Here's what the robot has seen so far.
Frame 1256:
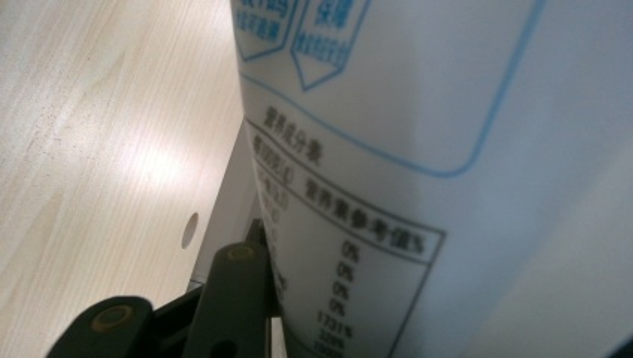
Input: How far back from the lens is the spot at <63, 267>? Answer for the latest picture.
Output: About 21.4 centimeters from the camera.
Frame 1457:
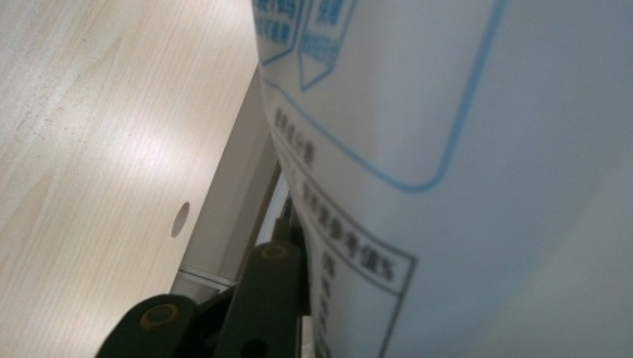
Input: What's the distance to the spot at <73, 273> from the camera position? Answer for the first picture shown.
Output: I'd say 23.0 centimeters.
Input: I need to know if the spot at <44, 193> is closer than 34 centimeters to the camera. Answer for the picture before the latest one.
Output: Yes.
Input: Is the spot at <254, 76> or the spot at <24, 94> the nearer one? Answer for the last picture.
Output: The spot at <24, 94> is closer to the camera.
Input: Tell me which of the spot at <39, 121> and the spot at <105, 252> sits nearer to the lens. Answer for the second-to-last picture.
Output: The spot at <39, 121> is nearer.
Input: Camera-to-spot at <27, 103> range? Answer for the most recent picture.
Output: 14.0 centimeters from the camera.
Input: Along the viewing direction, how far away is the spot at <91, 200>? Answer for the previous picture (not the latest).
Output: That's 22.0 centimeters.
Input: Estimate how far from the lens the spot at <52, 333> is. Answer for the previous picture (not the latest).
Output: Somewhere near 22.9 centimeters.
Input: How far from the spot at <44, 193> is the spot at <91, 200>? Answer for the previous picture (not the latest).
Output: It's about 4.7 centimeters.
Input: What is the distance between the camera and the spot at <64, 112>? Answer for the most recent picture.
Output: That's 16.2 centimeters.
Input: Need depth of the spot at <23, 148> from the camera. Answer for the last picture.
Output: I'd say 14.5 centimeters.
